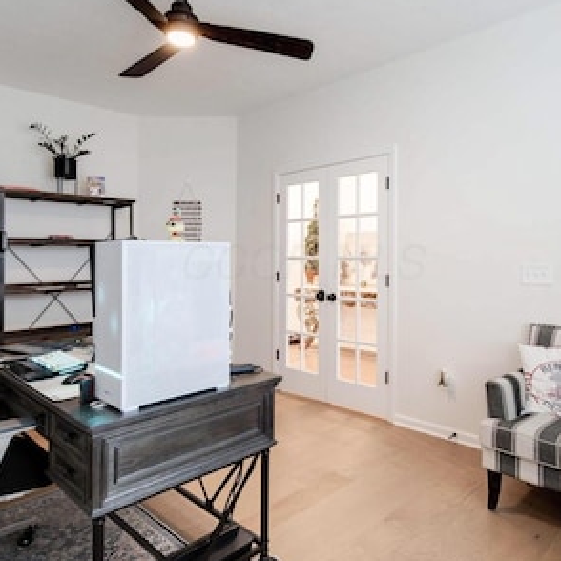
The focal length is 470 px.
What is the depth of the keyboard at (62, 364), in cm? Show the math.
Opposite edges: (31, 361), (88, 361)
Real size ≈ 22.1 cm
Size in pixels = 88 − 31 = 57 px
Depth = focal length × real size ÷ size in pixels = 470 × 22.1 ÷ 57 = 182.2 cm
